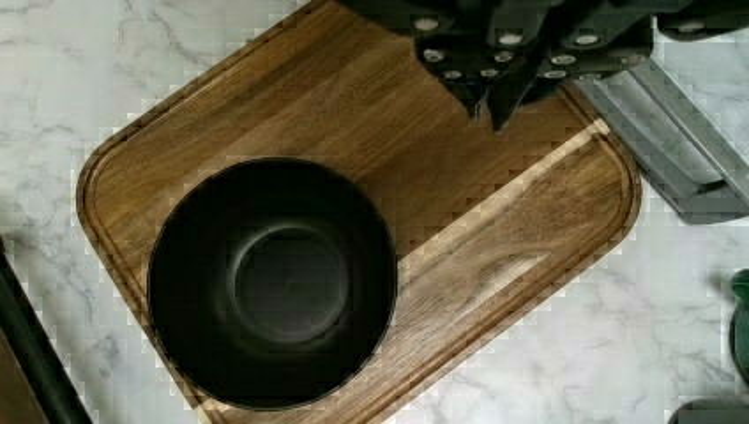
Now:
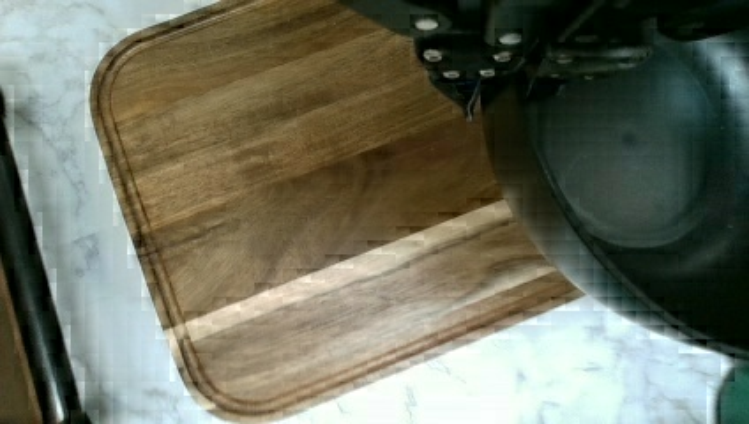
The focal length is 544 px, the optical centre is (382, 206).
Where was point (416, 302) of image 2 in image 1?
[419, 323]
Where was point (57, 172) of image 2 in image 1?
[63, 285]
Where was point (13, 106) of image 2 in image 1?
[10, 234]
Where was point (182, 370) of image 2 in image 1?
out of view
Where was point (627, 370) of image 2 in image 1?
[637, 336]
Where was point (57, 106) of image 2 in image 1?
[50, 226]
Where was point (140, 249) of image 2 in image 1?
[154, 339]
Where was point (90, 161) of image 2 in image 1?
[92, 269]
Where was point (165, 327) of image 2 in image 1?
[193, 405]
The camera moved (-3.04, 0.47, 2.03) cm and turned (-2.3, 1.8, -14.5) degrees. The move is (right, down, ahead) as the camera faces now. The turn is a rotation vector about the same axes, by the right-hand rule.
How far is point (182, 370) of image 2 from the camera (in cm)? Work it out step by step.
Same point in image 1: out of view, so can't triangulate
Depth: about 39.2 cm
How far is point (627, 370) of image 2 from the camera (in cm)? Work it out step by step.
Same point in image 1: (637, 336)
Lens distortion: small
Without the rotation = (637, 336) rotated by (2.3, -1.8, 14.5) degrees = (577, 368)
Disparity in x = 577 - 627 = -50 px
Pixels from centre = 577 - 382 = 195 px
Depth = (focal length * move right - pixels from centre * move ahead) / disparity = (544 * (-3.04) - 195 * 2.03) / (-50) = (-1653.76 - 395.85) / (-50) = -2049.61 / (-50) = 41.0 cm
